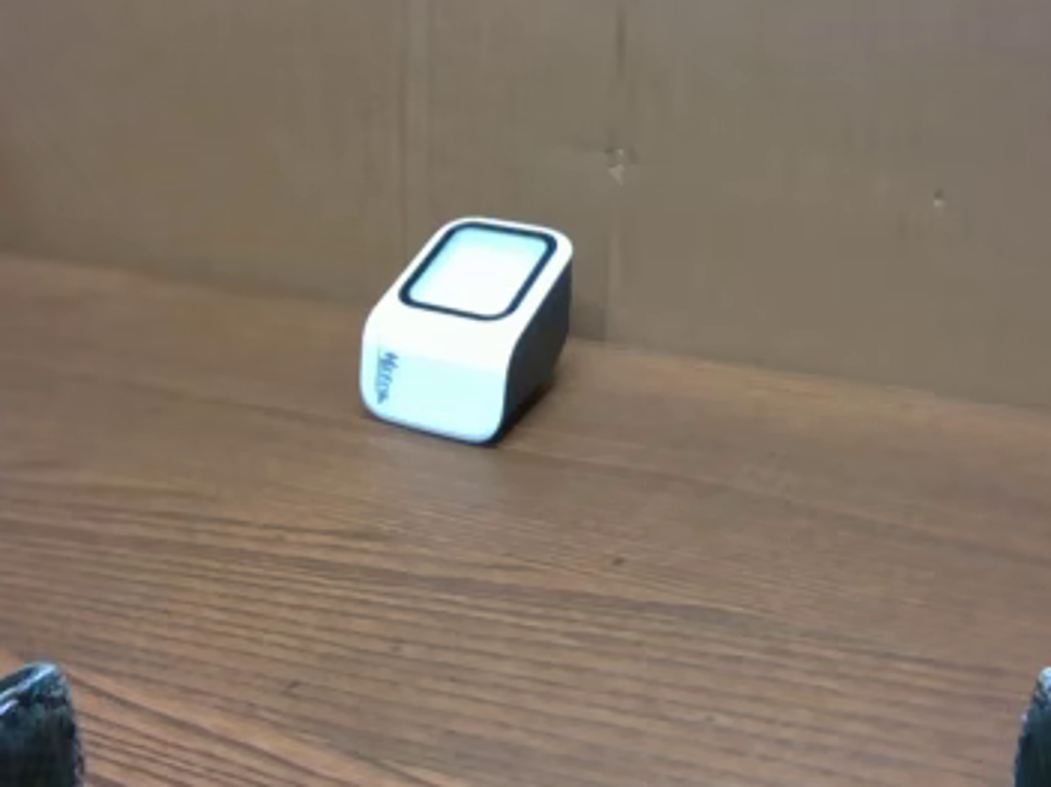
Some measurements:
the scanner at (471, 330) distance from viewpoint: 52.0 cm
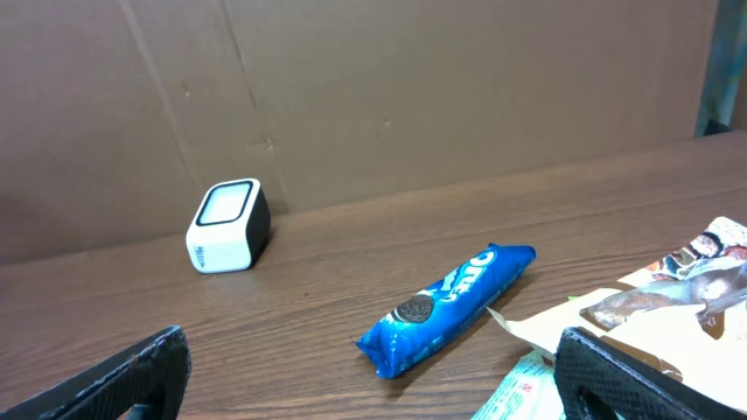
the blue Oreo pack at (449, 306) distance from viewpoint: 31.9 cm
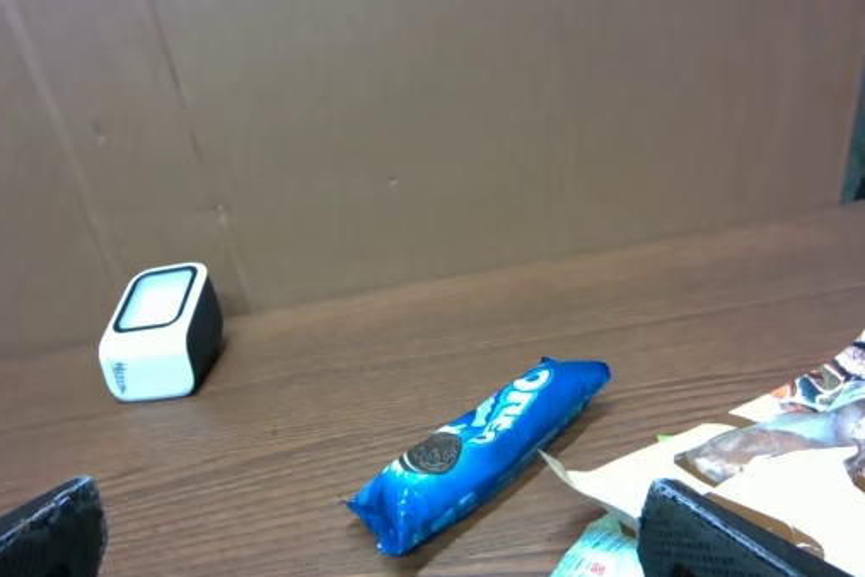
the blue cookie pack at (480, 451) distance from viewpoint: 31.9 cm
